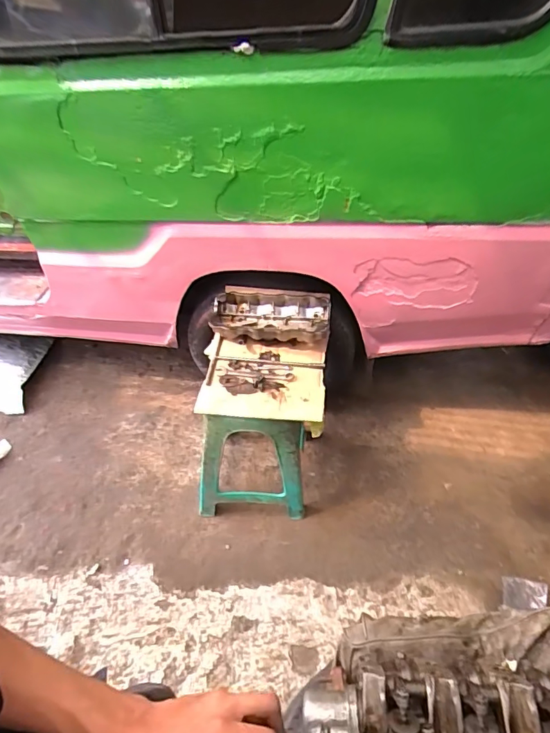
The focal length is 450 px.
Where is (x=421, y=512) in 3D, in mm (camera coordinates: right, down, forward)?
(454, 452, 1393)

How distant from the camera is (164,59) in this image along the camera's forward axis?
91.5 centimetres

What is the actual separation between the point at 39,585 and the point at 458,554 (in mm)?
1197

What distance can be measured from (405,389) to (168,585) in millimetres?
985

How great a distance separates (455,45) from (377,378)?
0.972 m

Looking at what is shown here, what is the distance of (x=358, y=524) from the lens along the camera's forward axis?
137.1 cm

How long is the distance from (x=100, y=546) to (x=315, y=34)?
1376mm

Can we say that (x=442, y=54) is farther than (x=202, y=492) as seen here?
No

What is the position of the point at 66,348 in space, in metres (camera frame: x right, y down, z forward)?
(-0.847, -0.072, 1.824)

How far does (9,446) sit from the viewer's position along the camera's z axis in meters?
1.534

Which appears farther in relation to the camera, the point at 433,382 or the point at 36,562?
the point at 433,382

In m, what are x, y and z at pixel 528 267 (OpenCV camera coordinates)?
(0.612, -0.240, 1.085)

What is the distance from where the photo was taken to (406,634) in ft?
2.154

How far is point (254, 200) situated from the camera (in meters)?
1.053

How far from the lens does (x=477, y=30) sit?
0.802 metres

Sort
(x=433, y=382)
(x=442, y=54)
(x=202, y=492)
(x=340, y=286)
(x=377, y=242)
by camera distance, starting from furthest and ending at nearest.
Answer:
(x=433, y=382)
(x=202, y=492)
(x=340, y=286)
(x=377, y=242)
(x=442, y=54)

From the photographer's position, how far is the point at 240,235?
1.125 m

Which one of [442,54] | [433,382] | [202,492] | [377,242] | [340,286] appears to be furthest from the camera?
[433,382]

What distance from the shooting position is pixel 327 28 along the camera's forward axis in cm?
85.3

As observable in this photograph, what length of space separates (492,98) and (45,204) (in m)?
1.054

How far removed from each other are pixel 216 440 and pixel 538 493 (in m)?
1.037

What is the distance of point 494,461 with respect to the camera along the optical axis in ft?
4.958
